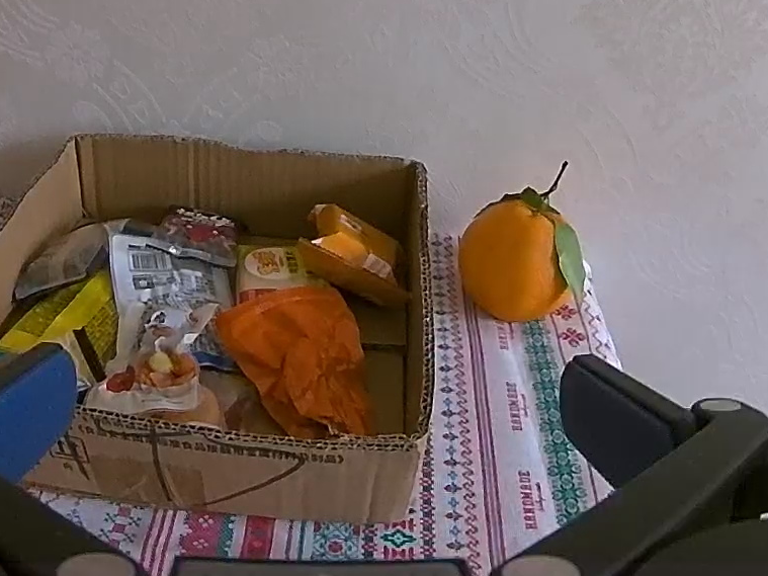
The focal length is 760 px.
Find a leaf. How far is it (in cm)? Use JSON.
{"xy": [568, 246], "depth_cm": 47.0}
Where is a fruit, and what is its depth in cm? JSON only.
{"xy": [517, 251], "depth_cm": 47.0}
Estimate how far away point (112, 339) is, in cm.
41.7
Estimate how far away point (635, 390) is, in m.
0.108
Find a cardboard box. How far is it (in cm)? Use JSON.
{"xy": [348, 479], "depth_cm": 31.9}
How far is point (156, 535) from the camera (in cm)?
33.5
